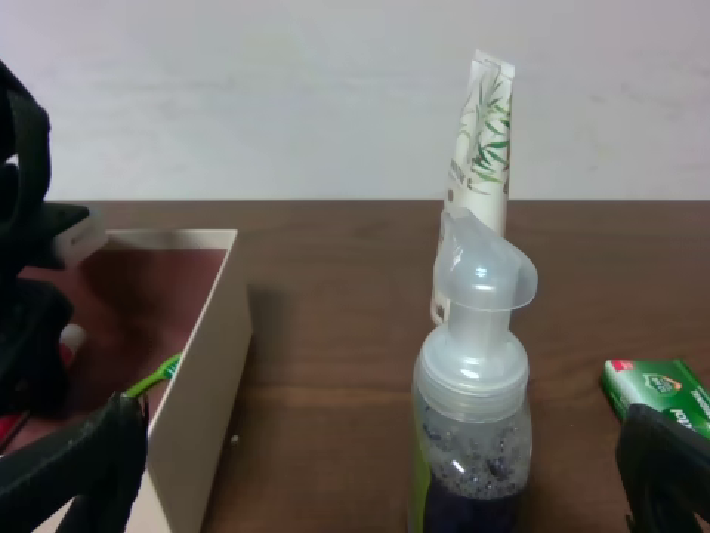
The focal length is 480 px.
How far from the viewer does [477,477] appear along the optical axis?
0.534ft

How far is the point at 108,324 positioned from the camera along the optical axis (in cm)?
39.1

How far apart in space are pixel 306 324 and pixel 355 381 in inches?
3.02

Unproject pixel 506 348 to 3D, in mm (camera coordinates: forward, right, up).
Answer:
(165, 53, -29)

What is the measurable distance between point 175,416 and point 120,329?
20.7 cm

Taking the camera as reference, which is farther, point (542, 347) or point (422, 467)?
point (542, 347)

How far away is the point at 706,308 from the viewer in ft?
1.324

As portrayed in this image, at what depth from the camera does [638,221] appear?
1.821 ft

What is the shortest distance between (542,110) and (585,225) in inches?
5.71

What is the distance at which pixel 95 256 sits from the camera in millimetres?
357

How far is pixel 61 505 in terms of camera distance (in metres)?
0.074

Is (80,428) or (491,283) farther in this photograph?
(491,283)

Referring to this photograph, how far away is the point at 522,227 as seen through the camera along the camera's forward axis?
0.546 meters

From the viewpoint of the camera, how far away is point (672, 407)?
0.274 metres

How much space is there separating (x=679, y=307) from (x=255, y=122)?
1.582 feet

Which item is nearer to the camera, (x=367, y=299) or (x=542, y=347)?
(x=542, y=347)

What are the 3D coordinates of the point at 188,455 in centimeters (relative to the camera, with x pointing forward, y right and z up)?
(23.0, -7.8, -8.9)

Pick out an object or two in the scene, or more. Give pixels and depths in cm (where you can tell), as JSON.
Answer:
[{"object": "green box", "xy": [673, 403], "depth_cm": 27.7}, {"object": "clear pump bottle", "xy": [474, 400]}]
